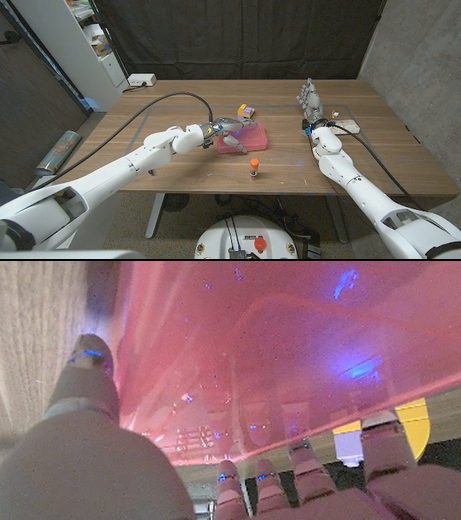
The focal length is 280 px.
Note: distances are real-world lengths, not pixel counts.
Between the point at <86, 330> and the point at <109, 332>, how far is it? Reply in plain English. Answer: Somewhere around 1.3 centimetres.
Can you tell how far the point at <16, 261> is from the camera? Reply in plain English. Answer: Depth: 11.2 centimetres.
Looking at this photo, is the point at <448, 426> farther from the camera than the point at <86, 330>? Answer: yep
